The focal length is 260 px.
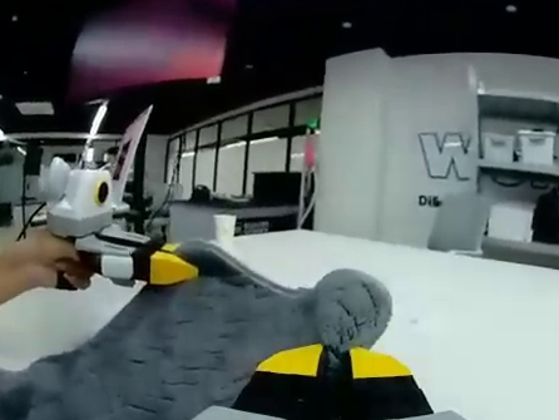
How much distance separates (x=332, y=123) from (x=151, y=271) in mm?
2827

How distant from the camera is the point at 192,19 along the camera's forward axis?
0.55 meters

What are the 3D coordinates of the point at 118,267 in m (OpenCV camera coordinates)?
(-0.156, 0.051, 0.216)

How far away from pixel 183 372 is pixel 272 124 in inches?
175.75

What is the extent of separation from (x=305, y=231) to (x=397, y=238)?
1.77m

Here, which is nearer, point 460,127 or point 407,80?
point 460,127

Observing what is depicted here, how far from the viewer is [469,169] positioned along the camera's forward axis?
6.671ft

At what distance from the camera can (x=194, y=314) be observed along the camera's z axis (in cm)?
18.5

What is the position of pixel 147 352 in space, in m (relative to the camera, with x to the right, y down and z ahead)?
(-0.090, 0.089, 0.139)

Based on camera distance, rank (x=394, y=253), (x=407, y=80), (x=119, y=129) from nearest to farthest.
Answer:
(x=394, y=253) < (x=407, y=80) < (x=119, y=129)

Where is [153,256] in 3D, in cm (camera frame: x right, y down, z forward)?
(-12.5, 4.3, 23.7)

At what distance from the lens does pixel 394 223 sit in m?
2.56

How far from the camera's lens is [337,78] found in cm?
273.7

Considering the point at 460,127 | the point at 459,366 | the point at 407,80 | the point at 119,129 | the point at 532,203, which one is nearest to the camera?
the point at 459,366

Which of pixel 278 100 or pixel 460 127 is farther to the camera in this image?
pixel 278 100

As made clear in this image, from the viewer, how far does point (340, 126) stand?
8.925 ft

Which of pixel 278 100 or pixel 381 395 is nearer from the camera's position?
pixel 381 395

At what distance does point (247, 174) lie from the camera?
15.367ft

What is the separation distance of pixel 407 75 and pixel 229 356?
310.3 centimetres

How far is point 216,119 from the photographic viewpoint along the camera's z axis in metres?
5.36

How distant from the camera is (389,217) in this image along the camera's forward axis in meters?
2.60

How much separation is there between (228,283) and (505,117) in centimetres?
271.3

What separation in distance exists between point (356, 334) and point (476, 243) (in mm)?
1604
